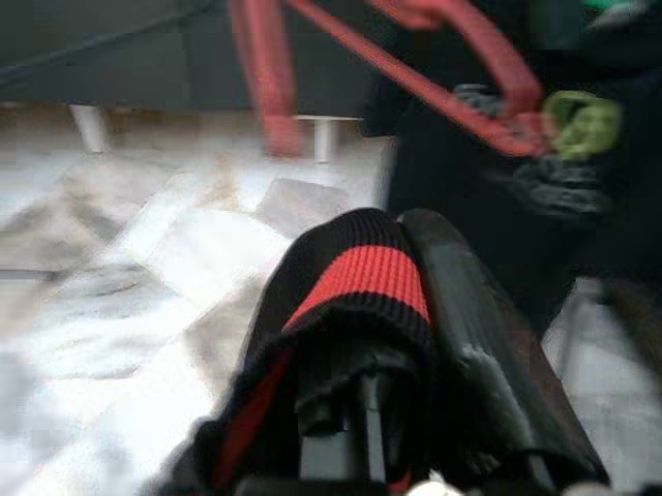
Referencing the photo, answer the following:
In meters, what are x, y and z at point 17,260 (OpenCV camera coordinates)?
(-0.793, 0.039, 1.041)

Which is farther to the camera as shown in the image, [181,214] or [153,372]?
[181,214]

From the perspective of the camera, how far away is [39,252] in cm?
106.4

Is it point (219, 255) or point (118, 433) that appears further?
point (219, 255)

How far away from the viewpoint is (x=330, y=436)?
72 mm

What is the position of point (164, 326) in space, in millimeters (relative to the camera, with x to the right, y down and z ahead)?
(-383, 184, 948)

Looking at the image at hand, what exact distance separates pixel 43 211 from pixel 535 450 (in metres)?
1.384

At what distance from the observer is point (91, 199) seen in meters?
1.204

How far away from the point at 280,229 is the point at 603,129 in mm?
864

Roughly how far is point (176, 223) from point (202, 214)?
7.5 cm

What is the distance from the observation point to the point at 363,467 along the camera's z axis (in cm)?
6.7

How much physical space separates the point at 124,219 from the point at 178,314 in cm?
37.2

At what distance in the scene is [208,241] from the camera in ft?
3.693

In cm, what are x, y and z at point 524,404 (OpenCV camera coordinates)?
(3.5, 3.0, 7.7)

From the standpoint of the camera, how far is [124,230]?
1132 mm

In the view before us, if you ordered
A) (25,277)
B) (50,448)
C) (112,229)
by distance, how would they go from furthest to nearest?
1. (112,229)
2. (25,277)
3. (50,448)

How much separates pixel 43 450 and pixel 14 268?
0.481 meters

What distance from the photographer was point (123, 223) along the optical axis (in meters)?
1.150

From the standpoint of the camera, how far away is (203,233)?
114.4 centimetres

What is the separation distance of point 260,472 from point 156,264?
107.5 centimetres

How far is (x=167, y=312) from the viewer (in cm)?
97.1

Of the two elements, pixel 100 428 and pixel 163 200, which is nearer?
pixel 100 428

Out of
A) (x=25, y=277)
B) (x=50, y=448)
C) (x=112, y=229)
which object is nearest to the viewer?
(x=50, y=448)
